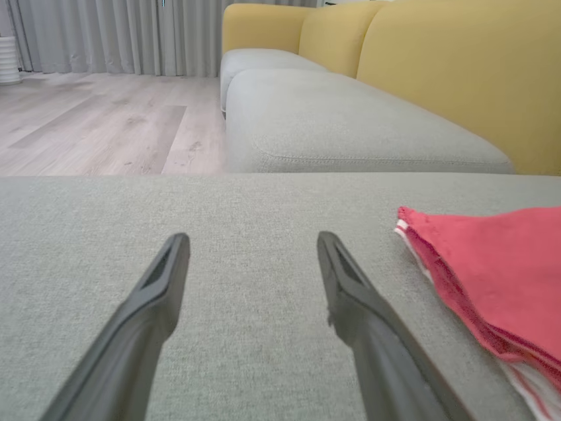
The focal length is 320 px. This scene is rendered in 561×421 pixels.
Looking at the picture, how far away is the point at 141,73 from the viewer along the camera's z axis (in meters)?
3.216

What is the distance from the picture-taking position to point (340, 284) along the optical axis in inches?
3.34

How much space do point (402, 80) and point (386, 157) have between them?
0.710 m

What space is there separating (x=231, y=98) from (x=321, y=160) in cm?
73.4

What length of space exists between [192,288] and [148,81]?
3140mm

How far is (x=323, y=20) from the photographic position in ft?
6.563

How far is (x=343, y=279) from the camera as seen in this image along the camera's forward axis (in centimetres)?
8.6

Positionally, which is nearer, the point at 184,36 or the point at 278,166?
the point at 278,166

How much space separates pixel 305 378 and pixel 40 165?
4.728ft

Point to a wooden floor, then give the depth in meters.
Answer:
[60,123], 1.657 meters

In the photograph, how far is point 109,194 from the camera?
0.314 metres

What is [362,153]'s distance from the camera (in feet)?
1.978

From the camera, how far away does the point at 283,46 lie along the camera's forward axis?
8.337ft

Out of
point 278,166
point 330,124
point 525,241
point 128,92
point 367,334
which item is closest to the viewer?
point 367,334

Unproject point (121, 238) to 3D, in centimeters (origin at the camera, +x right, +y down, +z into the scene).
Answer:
(-12.6, 2.2, 24.5)

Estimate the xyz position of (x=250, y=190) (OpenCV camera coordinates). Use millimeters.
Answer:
(-32, -21, 344)

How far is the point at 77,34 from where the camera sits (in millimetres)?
2964

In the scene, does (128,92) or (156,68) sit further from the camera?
(156,68)
